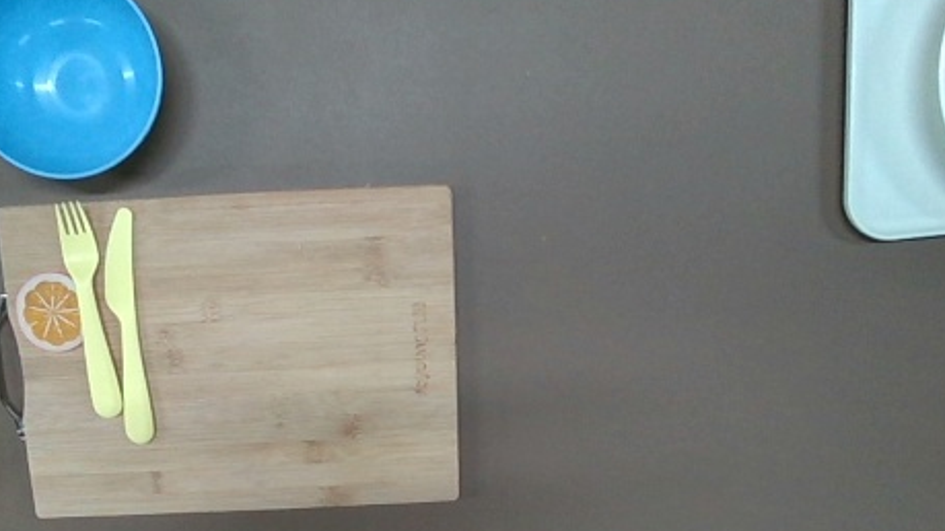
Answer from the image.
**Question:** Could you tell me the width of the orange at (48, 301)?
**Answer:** Close to 4.3 centimeters.

